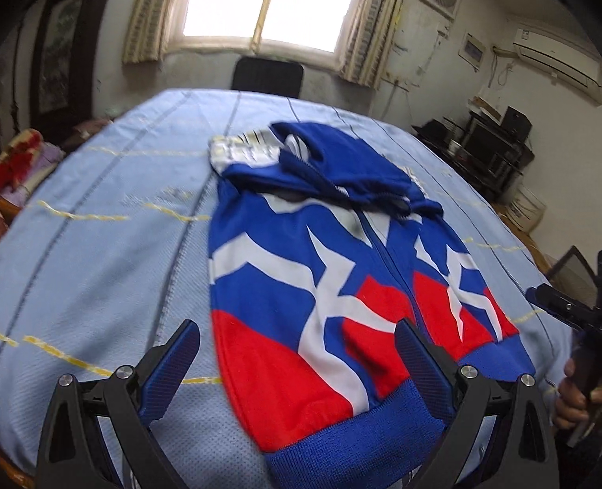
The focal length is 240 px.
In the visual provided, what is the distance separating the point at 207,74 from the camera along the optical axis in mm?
1131

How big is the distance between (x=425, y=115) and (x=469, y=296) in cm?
182.6

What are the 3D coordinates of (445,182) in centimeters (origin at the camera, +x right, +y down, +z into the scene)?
(36.6, -15.9, 52.5)

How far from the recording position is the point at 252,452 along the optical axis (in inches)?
3.68

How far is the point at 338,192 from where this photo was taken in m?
0.270

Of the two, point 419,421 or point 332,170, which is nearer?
point 419,421

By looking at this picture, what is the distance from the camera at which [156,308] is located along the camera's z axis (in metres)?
0.143

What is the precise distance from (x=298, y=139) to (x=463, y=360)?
12.66 inches

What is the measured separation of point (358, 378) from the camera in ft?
0.397

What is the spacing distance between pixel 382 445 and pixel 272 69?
62.85 inches

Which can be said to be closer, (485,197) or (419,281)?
(419,281)

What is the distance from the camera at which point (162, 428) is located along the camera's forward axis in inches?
3.47

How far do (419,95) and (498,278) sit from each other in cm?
169.5

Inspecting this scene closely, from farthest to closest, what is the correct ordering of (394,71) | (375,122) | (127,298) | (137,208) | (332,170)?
(394,71)
(375,122)
(332,170)
(137,208)
(127,298)

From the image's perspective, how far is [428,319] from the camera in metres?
0.179

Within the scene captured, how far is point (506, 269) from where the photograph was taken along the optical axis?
313 millimetres

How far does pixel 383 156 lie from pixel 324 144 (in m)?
0.203

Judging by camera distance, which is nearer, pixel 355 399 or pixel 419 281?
pixel 355 399

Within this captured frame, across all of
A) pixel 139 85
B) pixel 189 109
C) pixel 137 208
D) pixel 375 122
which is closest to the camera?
pixel 137 208

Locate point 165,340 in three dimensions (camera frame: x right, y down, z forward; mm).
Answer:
(-87, 61, 130)

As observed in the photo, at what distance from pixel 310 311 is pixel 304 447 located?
8.8 centimetres

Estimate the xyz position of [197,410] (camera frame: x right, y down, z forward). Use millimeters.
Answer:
(-58, 93, 103)

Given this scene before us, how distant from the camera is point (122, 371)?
0.191ft
